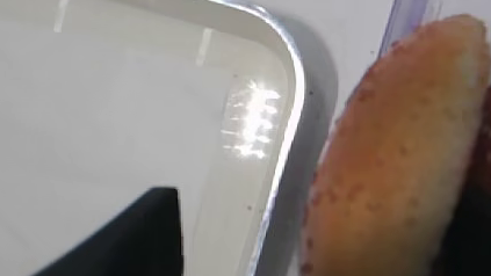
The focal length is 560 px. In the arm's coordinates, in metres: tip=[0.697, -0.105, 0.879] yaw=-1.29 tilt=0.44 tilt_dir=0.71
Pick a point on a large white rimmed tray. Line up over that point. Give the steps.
Large white rimmed tray: pixel (100, 84)
Where the gripper would land: (314, 222)
Offset right in the image ~ -0.102 m
Offset up in the image ~ 0.035 m
Image right, in the arm's axes = (cos(yaw), sin(yaw)) = (cos(-1.29), sin(-1.29)) = (0.277, -0.961)
Image up, in the arm's axes = (-sin(yaw), cos(yaw)) = (0.961, 0.277)
Move = offset right * image right + offset up * image up = -0.102 * (0.277, -0.961) + 0.035 * (0.961, 0.277) = (0.005, 0.108) m
New position = tip + move = (0.697, -0.105) + (0.005, 0.108) = (0.702, 0.003) m
Length of the move = sqrt(0.005**2 + 0.108**2) = 0.108 m
Already lined up (within 0.02 m)? 0.108 >= 0.02, so no
